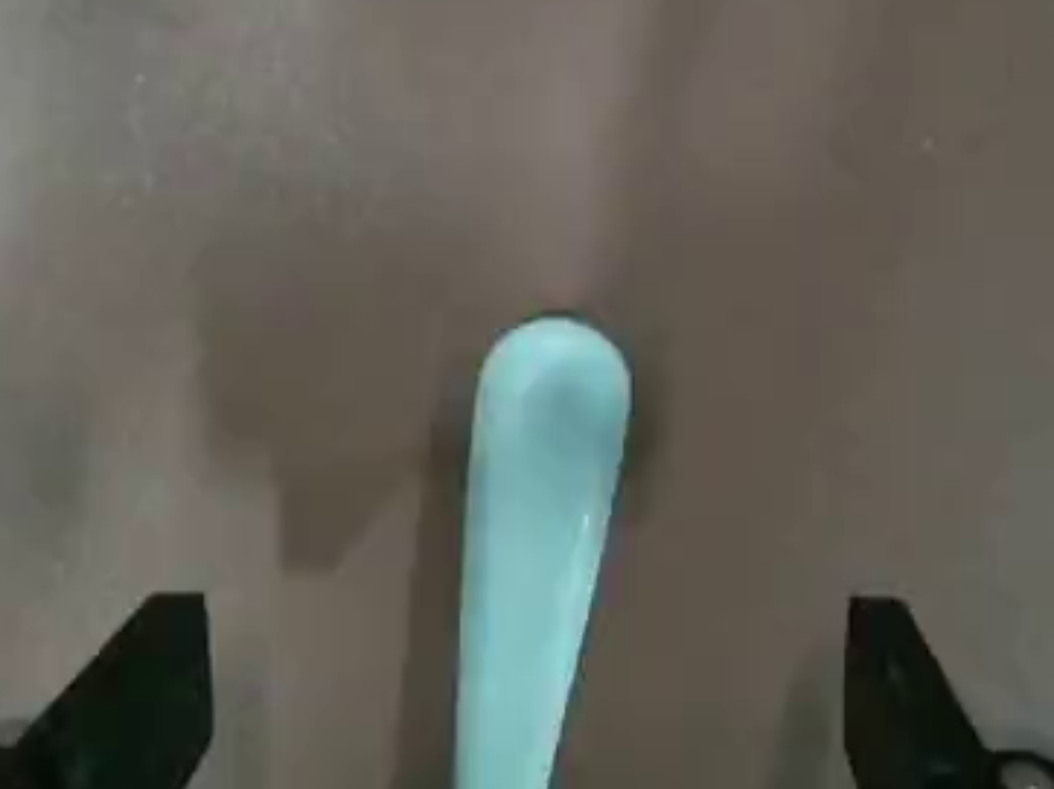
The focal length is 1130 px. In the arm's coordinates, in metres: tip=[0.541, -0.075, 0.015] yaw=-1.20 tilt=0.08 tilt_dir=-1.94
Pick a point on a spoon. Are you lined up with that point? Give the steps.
Spoon: pixel (534, 542)
Spot straight below the gripper: (534, 579)
Offset right in the image ≈ 0.000 m
Offset up in the image ≈ 0.006 m
Image right, in the arm's axes = (cos(yaw), sin(yaw)) = (cos(-1.20), sin(-1.20)) = (0.362, -0.932)
Image up, in the arm's axes = (-sin(yaw), cos(yaw)) = (0.932, 0.362)
Move = offset right × image right + offset up × image up = 0.000 × (0.362, -0.932) + 0.006 × (0.932, 0.362) = (0.006, 0.002) m
Target = tip + move = (0.541, -0.075) + (0.006, 0.002) = (0.547, -0.073) m
Length of the move = √(0.006² + 0.002²) = 0.006 m
Lined up (within 0.02 m)? 0.006 < 0.02, so yes
